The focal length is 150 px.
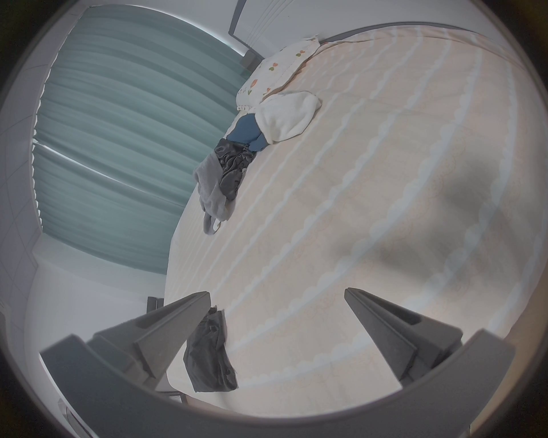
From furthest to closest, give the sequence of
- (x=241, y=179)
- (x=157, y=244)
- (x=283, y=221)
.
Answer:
(x=157, y=244), (x=241, y=179), (x=283, y=221)

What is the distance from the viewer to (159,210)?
5.001 feet

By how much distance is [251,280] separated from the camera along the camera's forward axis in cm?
25.7

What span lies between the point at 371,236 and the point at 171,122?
1.652 metres

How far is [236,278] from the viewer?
294 mm

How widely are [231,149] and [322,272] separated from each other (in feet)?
1.321

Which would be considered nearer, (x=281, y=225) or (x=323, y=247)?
(x=323, y=247)

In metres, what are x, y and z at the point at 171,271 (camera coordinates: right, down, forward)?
(-0.810, 0.407, 0.985)

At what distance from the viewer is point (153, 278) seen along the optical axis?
205.9 centimetres

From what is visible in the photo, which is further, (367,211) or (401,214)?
(367,211)

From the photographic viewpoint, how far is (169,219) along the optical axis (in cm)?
165.2

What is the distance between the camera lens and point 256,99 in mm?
480

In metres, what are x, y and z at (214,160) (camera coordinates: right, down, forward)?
(-0.181, -0.181, 0.415)

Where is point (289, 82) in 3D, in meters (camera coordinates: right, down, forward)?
(0.059, -0.532, 0.447)

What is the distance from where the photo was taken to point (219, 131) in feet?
4.214

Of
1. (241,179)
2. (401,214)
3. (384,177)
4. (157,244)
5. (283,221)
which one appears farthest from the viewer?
(157,244)

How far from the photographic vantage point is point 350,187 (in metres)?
0.172

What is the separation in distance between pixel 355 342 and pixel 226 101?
1.690 m

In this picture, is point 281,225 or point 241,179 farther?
point 241,179

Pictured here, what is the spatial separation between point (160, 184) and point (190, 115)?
79.7 cm

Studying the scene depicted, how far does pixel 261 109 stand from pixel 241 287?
1.239 feet

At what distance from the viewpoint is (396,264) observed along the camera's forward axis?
0.365 feet

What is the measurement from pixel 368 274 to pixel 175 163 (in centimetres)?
172.6
